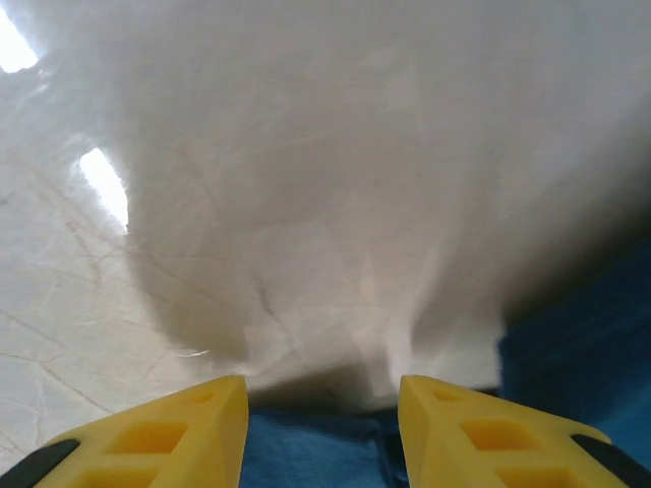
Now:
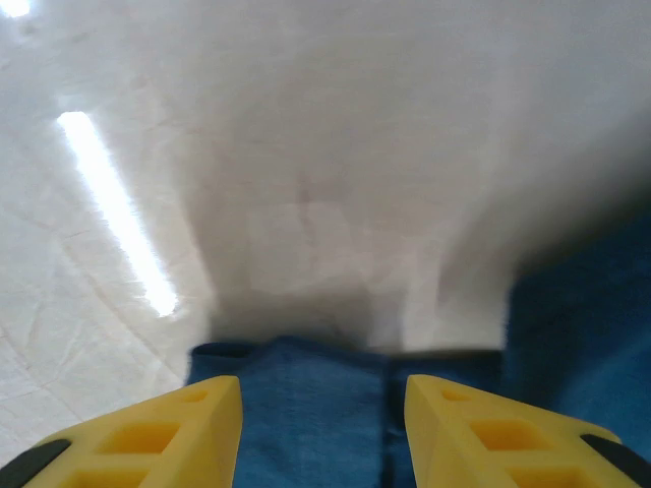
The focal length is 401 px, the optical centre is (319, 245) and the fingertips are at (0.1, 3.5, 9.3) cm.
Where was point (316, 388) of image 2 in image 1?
[313, 457]
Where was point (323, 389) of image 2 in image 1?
[320, 457]
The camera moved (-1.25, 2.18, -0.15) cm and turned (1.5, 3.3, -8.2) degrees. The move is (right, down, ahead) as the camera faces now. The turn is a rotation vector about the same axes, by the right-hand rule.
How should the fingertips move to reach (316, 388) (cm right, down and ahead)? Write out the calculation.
Match in image 1: (313, 457)
Lens distortion: small
With the camera's turn undone = (313, 457) rotated by (-1.5, -3.3, 8.2) degrees = (258, 467)
Disparity in y = 467 − 388 = 79 px
Pixels from centre = 467 − 245 = 222 px
Depth = (focal length × move down − pixels from centre × move ahead) ÷ disparity = (401 × 2.18 − 222 × (-0.15)) ÷ 79 = (874.18 − (-33.3)) ÷ 79 = 907.48 ÷ 79 = 11.5 cm
Right of the camera = (x − centre x) × depth ÷ focal length = (316 − 319) × 11.5 ÷ 401 = -0.1 cm
Down from the camera = (y − centre y) × depth ÷ focal length = (388 − 245) × 11.5 ÷ 401 = 4.1 cm
From the fingertips = (right, down, depth) − fingertips = (-0.1, 4.1, 11.5) − (0.1, 3.5, 9.3) = (-0.2, 0.6, 2.2) cm
If I closed now, would that point be between the fingertips? no
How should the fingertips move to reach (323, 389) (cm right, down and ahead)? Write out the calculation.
Match in image 1: (320, 457)
Lens distortion: small
With the camera's turn undone = (320, 457) rotated by (-1.5, -3.3, 8.2) degrees = (265, 468)
Disparity in y = 468 − 389 = 79 px
Pixels from centre = 468 − 245 = 223 px
Depth = (focal length × move down − pixels from centre × move ahead) ÷ disparity = (401 × 2.18 − 223 × (-0.15)) ÷ 79 = (874.18 − (-33.45)) ÷ 79 = 907.63 ÷ 79 = 11.5 cm
Right of the camera = (x − centre x) × depth ÷ focal length = (323 − 319) × 11.5 ÷ 401 = 0.1 cm
Down from the camera = (y − centre y) × depth ÷ focal length = (389 − 245) × 11.5 ÷ 401 = 4.1 cm
From the fingertips = (right, down, depth) − fingertips = (0.1, 4.1, 11.5) − (0.1, 3.5, 9.3) = (0.0, 0.6, 2.2) cm
If I closed now, would that point be between the fingertips? no
